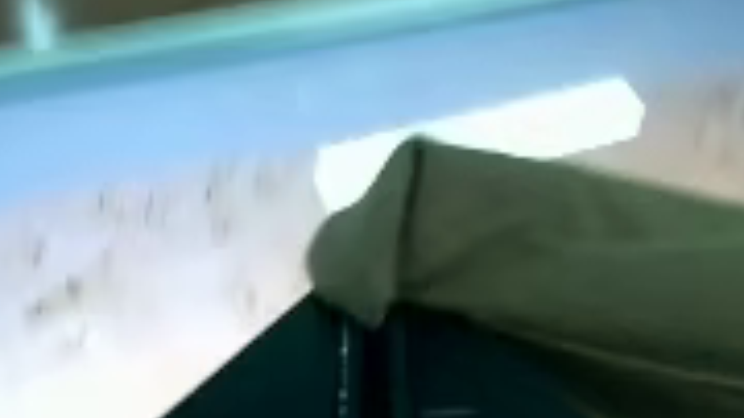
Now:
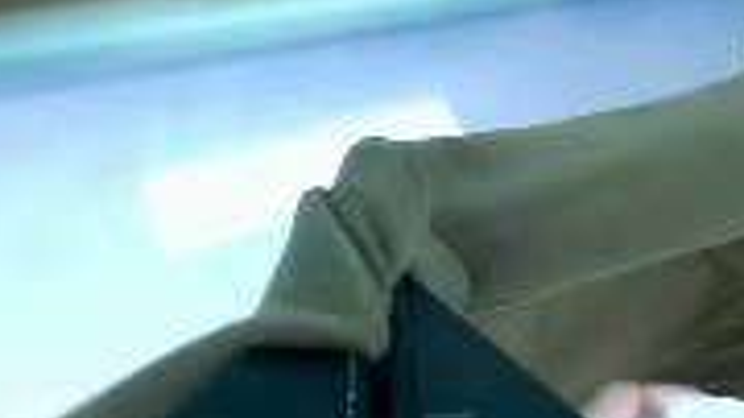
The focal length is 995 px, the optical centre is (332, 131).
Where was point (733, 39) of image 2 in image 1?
out of view
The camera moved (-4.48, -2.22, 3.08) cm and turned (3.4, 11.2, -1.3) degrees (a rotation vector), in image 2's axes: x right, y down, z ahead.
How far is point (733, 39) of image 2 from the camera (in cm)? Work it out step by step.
Match in image 1: out of view, so can't triangulate
Depth ≈ 126.8 cm
